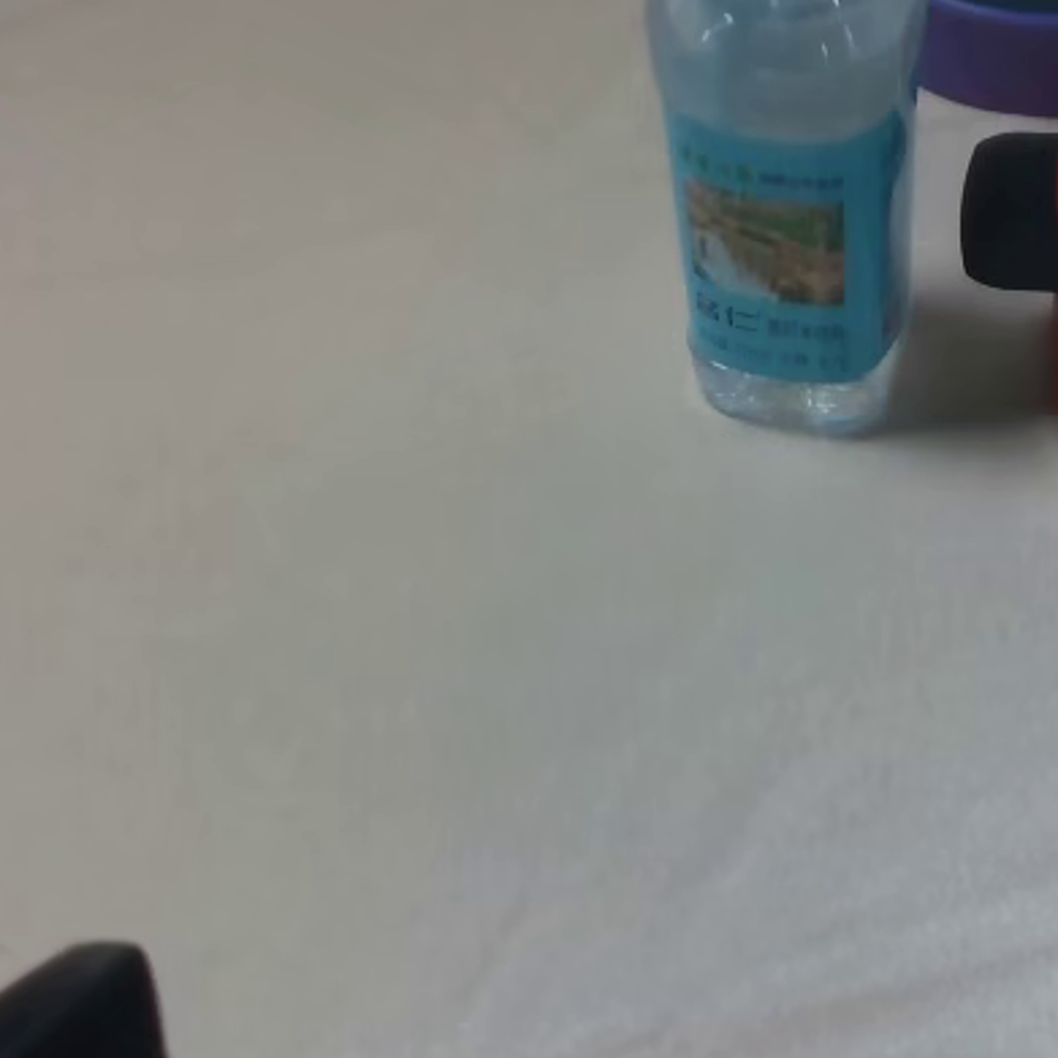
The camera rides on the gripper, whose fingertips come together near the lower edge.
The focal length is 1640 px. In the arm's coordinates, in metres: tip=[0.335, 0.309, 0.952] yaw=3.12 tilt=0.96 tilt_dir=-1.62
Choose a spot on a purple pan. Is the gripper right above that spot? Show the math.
Purple pan: at (1002, 61)
Spot straight below the gripper: below the picture
Offset right in the picture ≈ 0.077 m
Offset up in the picture ≈ 0.379 m
Picture right, in the arm's axes = (cos(yaw), sin(yaw)) = (cos(3.12), sin(3.12)) = (-1.000, 0.022)
Picture up, in the arm's axes = (-sin(yaw), cos(yaw)) = (-0.022, -1.000)
Move = offset right × picture right + offset up × picture up = 0.077 × (-1.000, 0.022) + 0.379 × (-0.022, -1.000) = (-0.085, -0.377) m
Target = tip + move = (0.335, 0.309) + (-0.085, -0.377) = (0.250, -0.068) m
Distance to move = √((-0.085)² + (-0.377)²) = 0.386 m
Lined up (within 0.02 m)? 0.386 ≥ 0.02, so no
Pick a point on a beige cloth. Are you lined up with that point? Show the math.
Beige cloth: at (682, 847)
Spot straight below the gripper: below the picture
Offset right in the picture ≈ -0.018 m
Offset up in the picture ≈ 0.132 m
Picture right, in the arm's axes = (cos(yaw), sin(yaw)) = (cos(3.12), sin(3.12)) = (-1.000, 0.022)
Picture up, in the arm's axes = (-sin(yaw), cos(yaw)) = (-0.022, -1.000)
Move = offset right × picture right + offset up × picture up = -0.018 × (-1.000, 0.022) + 0.132 × (-0.022, -1.000) = (0.015, -0.132) m
Target = tip + move = (0.335, 0.309) + (0.015, -0.132) = (0.350, 0.177) m
Distance to move = √(0.015² + (-0.132)²) = 0.133 m
Lined up (within 0.02 m)? 0.133 ≥ 0.02, so no
